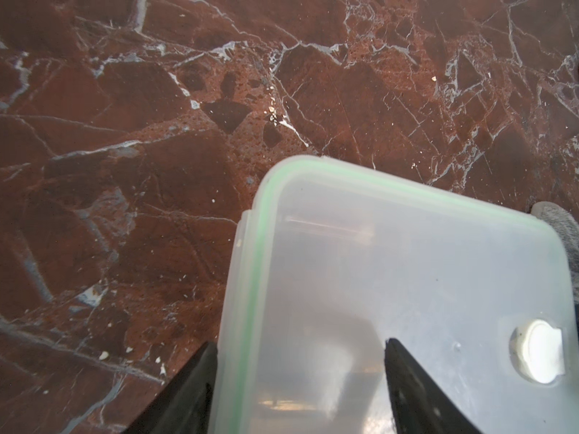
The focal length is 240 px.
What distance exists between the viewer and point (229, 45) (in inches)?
7.12

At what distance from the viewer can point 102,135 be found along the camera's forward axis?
0.488 feet

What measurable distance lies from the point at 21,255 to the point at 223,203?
10.1cm

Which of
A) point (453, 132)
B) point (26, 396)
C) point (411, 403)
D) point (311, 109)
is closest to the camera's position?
point (411, 403)

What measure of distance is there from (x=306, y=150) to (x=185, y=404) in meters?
0.157

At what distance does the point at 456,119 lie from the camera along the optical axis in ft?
0.789

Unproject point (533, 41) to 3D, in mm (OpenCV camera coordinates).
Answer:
(333, -224, 311)

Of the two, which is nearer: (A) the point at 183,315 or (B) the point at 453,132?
(A) the point at 183,315

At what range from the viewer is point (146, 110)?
158 mm

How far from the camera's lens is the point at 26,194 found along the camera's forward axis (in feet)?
0.442

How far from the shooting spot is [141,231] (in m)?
0.146

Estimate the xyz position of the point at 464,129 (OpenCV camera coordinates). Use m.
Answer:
(0.183, -0.085, 0.242)

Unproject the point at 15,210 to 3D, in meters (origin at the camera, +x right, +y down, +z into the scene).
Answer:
(-0.141, -0.003, 0.132)

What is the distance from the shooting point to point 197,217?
15.6 centimetres

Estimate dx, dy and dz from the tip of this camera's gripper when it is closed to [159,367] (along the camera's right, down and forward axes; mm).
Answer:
(-77, 28, 43)

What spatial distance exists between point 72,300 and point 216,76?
0.154 meters

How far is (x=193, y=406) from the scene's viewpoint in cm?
7.6

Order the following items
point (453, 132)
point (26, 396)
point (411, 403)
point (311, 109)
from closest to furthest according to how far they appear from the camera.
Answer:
1. point (411, 403)
2. point (26, 396)
3. point (311, 109)
4. point (453, 132)

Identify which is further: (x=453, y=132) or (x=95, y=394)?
(x=453, y=132)

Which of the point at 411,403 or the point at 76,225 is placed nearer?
the point at 411,403

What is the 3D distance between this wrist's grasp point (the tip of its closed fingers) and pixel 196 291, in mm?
82

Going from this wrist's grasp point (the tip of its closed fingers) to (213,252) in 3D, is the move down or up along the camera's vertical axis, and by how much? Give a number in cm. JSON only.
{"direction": "up", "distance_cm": 2.9}

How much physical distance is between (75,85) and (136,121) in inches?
1.42

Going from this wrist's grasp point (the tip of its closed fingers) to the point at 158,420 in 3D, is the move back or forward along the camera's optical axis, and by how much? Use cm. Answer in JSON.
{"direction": "back", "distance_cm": 3.4}

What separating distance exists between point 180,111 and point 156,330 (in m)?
0.127

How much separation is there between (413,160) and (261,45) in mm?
156

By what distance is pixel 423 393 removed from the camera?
66 millimetres
